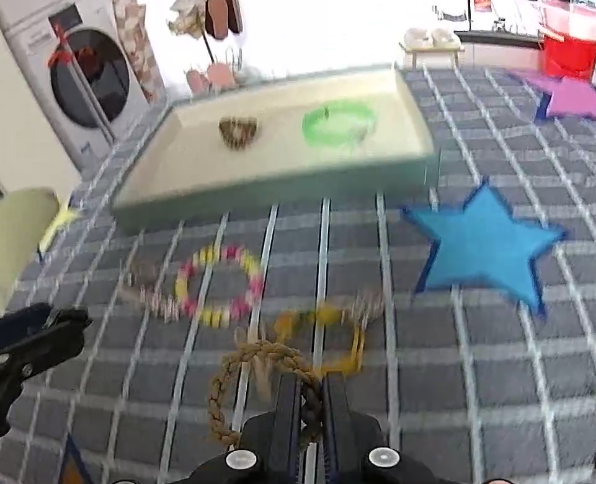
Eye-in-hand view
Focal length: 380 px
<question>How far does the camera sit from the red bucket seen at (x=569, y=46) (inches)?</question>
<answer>Approximately 49.6 inches</answer>
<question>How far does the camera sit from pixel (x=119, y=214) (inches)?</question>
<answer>Approximately 12.7 inches</answer>
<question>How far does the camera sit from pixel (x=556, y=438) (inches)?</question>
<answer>Approximately 5.7 inches</answer>
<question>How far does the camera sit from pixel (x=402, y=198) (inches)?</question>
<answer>Approximately 11.5 inches</answer>
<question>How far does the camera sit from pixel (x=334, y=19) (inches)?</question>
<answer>Approximately 64.4 inches</answer>
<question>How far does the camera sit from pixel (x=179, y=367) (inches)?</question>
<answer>Approximately 8.9 inches</answer>
